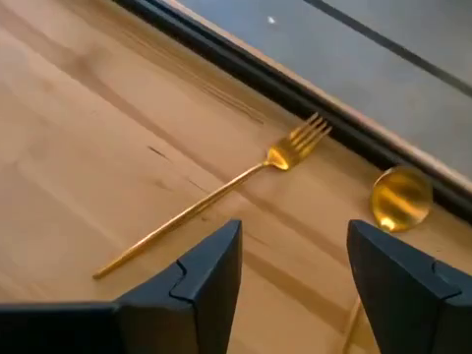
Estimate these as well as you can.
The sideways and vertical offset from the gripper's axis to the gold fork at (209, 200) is 5.9 cm to the left and 5.2 cm down.
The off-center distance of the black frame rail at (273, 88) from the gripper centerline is 0.7 cm to the left.
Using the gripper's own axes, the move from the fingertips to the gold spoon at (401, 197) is 9.9 cm to the right, 5.2 cm down and 14.7 cm forward.
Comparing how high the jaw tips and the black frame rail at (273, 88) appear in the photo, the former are lower.
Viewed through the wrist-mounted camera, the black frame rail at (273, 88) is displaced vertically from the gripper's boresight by 2.9 cm up.
